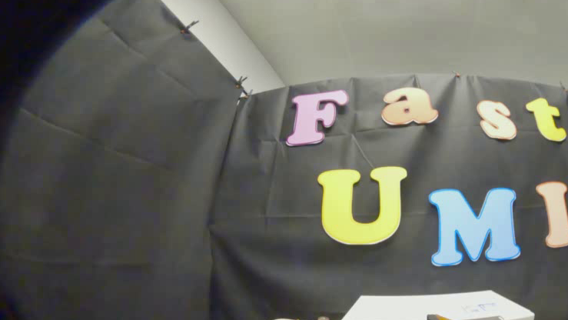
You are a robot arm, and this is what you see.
The direct distance between the white microwave near x=414, y=309 and the spot at x=391, y=27 works out to 2.47 metres.
The camera is separated from the white microwave near x=414, y=309 by 0.43 metres.
distance from the spot at x=288, y=175 to the spot at x=539, y=231 is roughly 1.10 metres
Along the camera's viewing axis, the spot at x=408, y=112 is 1.00 metres out.
